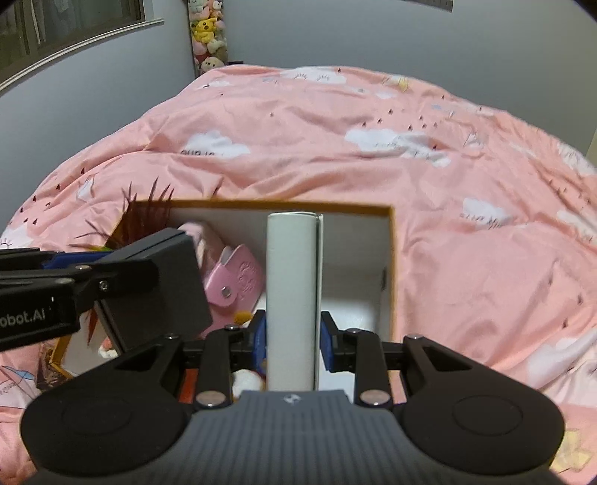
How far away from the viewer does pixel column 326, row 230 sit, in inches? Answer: approx. 10.5 inches
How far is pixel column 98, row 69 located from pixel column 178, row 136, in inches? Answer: approx. 49.9 inches
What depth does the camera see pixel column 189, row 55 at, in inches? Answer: approx. 66.2 inches
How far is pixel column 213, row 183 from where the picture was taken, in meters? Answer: approx. 0.436 meters
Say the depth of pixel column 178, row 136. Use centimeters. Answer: approx. 51.5 centimeters
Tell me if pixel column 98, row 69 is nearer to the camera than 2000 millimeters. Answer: yes
